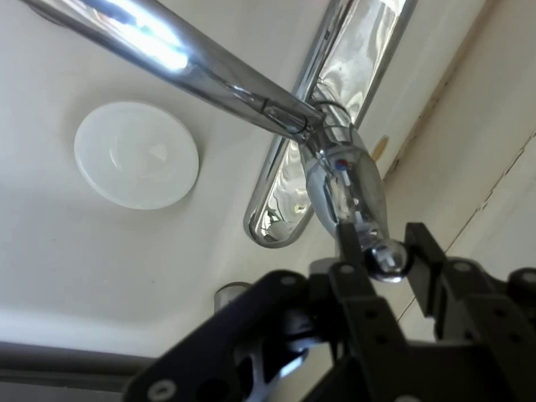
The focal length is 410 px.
**Question:** Is the spout nearer to the camera than the lever, or the other way round?
**Answer:** spout

**Question:** Could you tell me the width of the white dish? (Unit: cm)
**Answer:** 13.9

**Question:** Give an estimate of the distance between the lever @ (345, 183) and the spout @ (187, 64). (Unit: cm)
**Answer:** 10.4

